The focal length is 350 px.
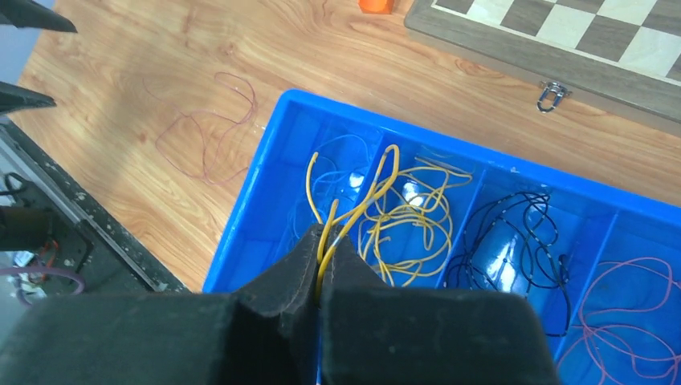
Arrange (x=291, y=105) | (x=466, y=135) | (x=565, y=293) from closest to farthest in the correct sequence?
(x=565, y=293) < (x=291, y=105) < (x=466, y=135)

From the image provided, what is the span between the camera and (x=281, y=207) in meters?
0.337

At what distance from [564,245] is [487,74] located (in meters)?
0.161

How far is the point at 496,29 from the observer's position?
0.293m

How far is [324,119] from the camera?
324 mm

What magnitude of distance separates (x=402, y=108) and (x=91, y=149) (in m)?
0.462

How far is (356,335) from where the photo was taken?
31 millimetres

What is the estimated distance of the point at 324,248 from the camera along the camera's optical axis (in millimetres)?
112

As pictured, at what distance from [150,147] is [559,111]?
47.3 cm

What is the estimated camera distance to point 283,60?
0.400 m

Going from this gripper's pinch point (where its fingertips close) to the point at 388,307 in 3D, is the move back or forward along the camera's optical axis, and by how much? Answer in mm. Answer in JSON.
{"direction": "back", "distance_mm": 117}

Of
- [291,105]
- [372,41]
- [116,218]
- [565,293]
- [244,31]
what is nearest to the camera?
[565,293]

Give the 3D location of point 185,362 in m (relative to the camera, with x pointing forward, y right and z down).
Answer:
(0.030, -0.013, 0.015)

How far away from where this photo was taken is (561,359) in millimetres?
256

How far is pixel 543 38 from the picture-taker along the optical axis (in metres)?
0.278

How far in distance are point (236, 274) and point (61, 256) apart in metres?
0.349

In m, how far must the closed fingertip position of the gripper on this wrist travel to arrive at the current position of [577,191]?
0.160

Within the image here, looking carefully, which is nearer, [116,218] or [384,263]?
[384,263]

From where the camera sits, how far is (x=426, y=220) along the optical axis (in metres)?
0.306

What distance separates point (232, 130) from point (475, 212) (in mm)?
288

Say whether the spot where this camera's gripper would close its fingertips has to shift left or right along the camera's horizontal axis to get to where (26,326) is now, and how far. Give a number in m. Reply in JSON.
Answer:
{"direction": "left", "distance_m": 0.023}

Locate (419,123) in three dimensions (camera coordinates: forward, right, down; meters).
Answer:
(0.331, 0.079, -0.065)

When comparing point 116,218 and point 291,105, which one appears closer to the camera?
point 291,105

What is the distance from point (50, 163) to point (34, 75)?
162 mm

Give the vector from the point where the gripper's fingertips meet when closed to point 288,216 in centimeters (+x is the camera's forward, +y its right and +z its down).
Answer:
(20.5, -4.4, 0.8)

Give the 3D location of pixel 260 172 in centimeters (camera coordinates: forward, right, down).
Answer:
(29.2, -6.5, -1.5)

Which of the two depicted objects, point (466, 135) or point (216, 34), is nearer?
point (466, 135)
